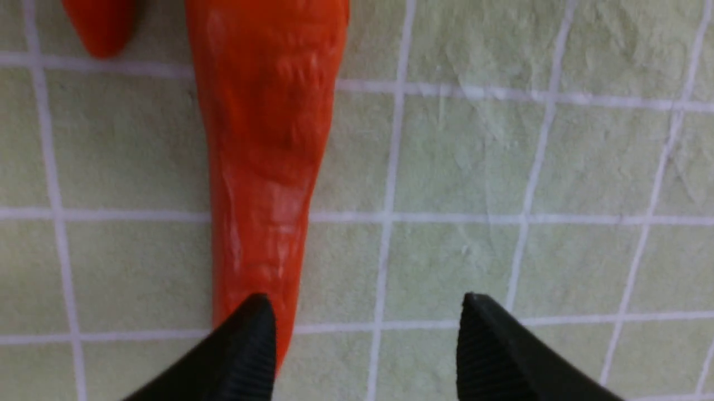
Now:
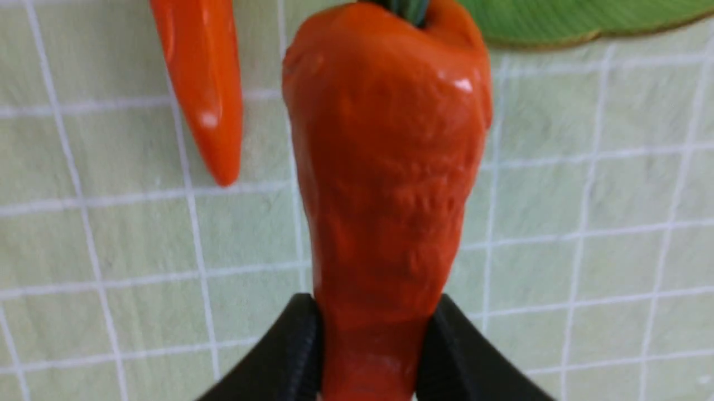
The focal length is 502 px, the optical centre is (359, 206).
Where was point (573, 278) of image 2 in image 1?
[623, 283]
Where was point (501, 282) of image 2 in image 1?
[529, 278]
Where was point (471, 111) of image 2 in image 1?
moved
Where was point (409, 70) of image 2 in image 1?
moved
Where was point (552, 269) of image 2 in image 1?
[600, 266]
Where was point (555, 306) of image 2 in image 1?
[592, 320]
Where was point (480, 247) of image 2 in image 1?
[510, 222]
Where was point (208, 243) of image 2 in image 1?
[63, 162]
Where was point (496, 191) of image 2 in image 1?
[550, 137]
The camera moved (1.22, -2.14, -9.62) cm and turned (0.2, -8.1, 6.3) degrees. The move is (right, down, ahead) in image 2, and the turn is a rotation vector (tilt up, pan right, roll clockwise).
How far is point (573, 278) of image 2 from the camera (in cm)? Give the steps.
Same point in image 1: (623, 283)
Lens distortion: small
Corrected for the turn = (623, 283) rotated by (-0.2, 8.1, -6.3) degrees = (730, 256)
Shift in x = 730 − 573 = 157 px
Pixels from centre = 730 − 359 = 371 px
Depth = (focal length × move right − pixels from centre × move ahead) ÷ shift = (502 × 1.22 − 371 × (-9.62)) ÷ 157 = (612.44 − (-3569.02)) ÷ 157 = 4181.46 ÷ 157 = 26.6 cm
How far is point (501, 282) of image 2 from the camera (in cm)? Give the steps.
Same point in image 1: (529, 278)
Lens distortion: small
Corrected for the turn = (529, 278) rotated by (-0.2, 8.1, -6.3) degrees = (620, 260)
Shift in x = 620 − 501 = 119 px
Pixels from centre = 620 − 359 = 261 px
Depth = (focal length × move right − pixels from centre × move ahead) ÷ shift = (502 × 1.22 − 261 × (-9.62)) ÷ 119 = (612.44 − (-2510.82)) ÷ 119 = 3123.26 ÷ 119 = 26.2 cm
